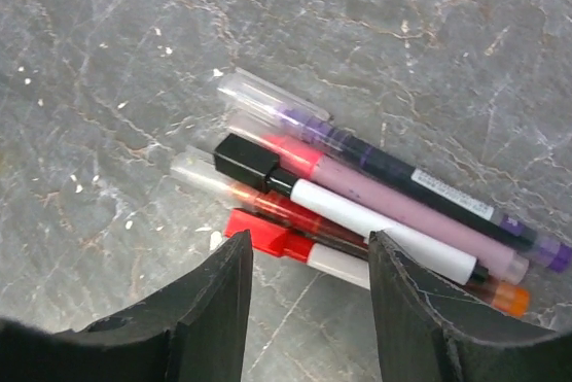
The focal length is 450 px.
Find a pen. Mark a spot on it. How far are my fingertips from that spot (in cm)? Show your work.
Where the fingertips would meet: pixel (310, 240), depth ≈ 15.0 cm
Pen: pixel (286, 111), depth ≈ 17.0 cm
Forward = object depth − fingertip depth = 17.0 − 15.0 = 2.0 cm
Right of the fingertips ≈ -1.0 cm
Down from the fingertips ≈ -4.7 cm
Total distance = √(forward² + right² + down²) = √(2.0² + (-1.0)² + (-4.7)²) = 5.2 cm
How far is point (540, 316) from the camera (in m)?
0.153
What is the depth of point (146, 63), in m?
0.196
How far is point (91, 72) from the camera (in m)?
0.203
